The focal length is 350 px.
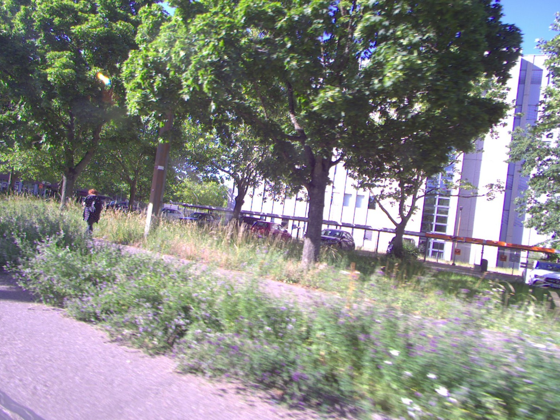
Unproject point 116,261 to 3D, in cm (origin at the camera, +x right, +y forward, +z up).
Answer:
(-270, 557, -82)

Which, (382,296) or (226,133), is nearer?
(382,296)

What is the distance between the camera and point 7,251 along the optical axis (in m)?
5.51

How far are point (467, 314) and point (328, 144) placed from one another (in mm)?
4738

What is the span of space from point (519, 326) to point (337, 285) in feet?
11.0

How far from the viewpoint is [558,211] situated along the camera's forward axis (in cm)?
2791

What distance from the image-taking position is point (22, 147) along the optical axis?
14.4 meters

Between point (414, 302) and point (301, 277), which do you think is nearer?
point (414, 302)

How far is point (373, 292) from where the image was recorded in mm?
7293

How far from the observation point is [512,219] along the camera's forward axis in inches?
1780

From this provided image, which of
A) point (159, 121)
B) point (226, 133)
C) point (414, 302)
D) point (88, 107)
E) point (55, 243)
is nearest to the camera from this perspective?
point (55, 243)

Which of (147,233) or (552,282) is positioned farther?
(552,282)

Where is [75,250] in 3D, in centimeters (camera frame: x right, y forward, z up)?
(-347, 570, -65)

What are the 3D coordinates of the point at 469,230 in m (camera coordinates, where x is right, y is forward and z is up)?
(24.06, 45.03, -2.49)

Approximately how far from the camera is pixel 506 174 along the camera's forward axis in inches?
1745

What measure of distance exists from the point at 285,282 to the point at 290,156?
3.43 metres

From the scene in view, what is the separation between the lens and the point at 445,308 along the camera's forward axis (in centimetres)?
663

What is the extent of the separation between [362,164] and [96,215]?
8983 mm

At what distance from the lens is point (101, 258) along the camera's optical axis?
484cm

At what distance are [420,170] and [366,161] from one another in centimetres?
403

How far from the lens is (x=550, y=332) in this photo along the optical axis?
601cm

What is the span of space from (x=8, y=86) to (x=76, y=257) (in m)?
9.22

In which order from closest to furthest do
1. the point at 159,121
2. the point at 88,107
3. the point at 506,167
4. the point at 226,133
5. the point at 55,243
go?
1. the point at 55,243
2. the point at 159,121
3. the point at 226,133
4. the point at 88,107
5. the point at 506,167
